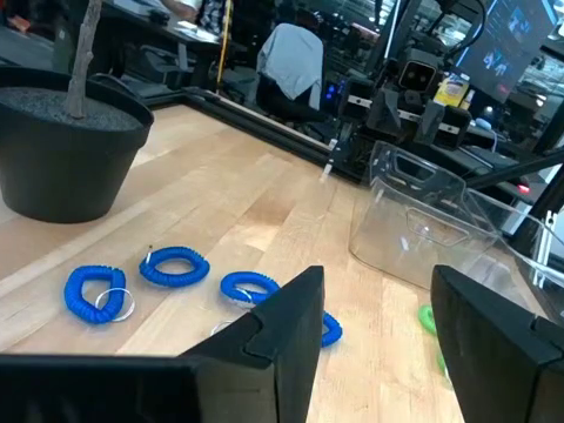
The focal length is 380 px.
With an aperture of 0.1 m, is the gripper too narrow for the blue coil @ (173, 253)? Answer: no
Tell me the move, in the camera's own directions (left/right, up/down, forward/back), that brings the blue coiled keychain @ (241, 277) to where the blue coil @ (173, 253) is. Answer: left by 0.057 m; up by 0.023 m; back by 0.011 m
